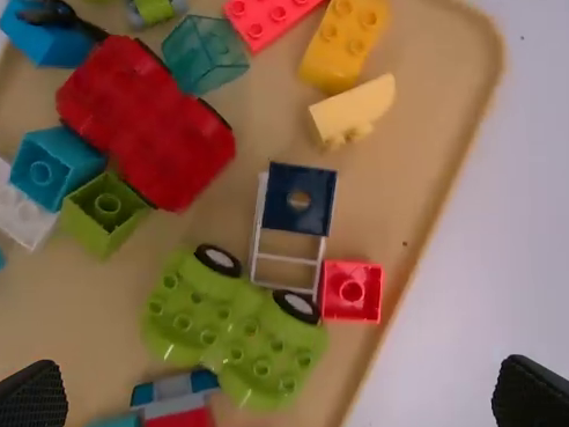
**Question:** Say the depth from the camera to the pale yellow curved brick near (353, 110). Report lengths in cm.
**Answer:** The depth is 24.0 cm.

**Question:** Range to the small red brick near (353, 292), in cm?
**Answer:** Close to 24.5 cm.

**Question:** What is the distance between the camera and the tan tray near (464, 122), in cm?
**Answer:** Looks like 26.7 cm.

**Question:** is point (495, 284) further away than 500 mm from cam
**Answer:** no

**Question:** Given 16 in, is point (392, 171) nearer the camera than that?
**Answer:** yes

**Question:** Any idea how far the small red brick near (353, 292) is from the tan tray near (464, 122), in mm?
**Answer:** Close to 120 mm.

